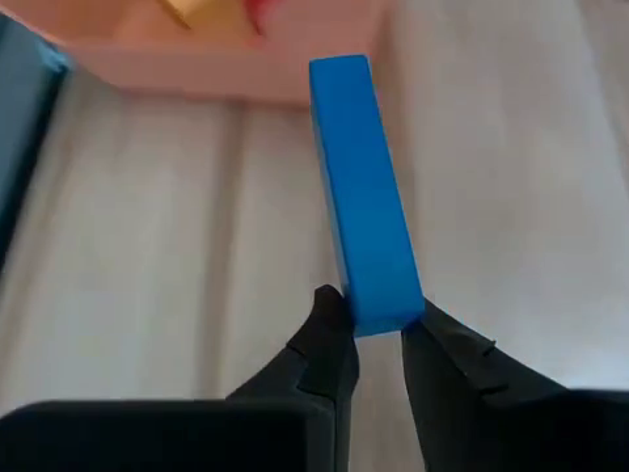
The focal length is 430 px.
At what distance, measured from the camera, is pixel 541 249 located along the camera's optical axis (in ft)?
0.550

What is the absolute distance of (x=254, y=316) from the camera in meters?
0.195

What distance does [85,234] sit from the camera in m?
0.245

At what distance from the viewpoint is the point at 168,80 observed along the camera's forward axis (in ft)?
0.778

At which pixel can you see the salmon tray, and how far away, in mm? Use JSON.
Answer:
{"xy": [239, 59], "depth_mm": 198}

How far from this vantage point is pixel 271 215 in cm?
21.2

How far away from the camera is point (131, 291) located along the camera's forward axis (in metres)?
0.221

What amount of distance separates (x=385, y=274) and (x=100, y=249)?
0.665 feet

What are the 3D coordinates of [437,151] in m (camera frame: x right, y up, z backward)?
(0.058, 0.040, -0.198)

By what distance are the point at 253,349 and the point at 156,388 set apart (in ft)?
0.163

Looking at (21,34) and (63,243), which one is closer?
(63,243)

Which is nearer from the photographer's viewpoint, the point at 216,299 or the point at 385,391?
the point at 385,391

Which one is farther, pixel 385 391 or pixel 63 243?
pixel 63 243

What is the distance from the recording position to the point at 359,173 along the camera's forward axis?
0.089m

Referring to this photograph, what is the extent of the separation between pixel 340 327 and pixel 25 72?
35.9 cm

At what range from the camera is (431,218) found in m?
0.187

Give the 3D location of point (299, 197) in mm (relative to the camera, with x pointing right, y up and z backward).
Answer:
(-7, 19, -212)

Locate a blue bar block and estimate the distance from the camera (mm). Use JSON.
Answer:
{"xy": [362, 184], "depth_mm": 89}
